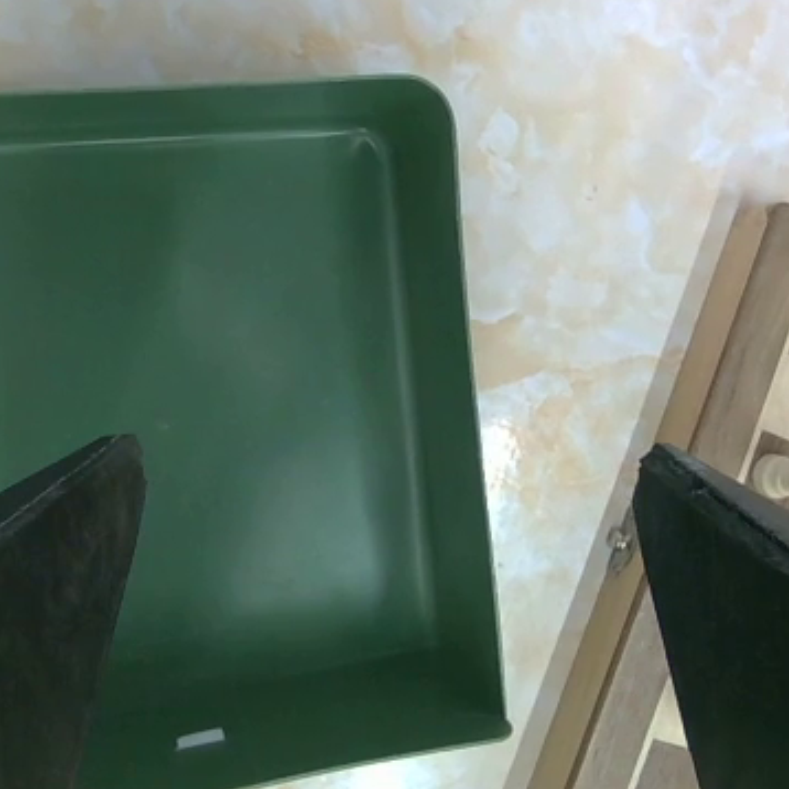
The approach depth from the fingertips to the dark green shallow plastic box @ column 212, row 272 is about 12.6 cm.
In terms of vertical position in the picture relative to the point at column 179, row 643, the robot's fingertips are further up.
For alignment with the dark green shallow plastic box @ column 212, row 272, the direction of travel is left.
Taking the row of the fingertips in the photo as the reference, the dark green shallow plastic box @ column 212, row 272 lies above it.
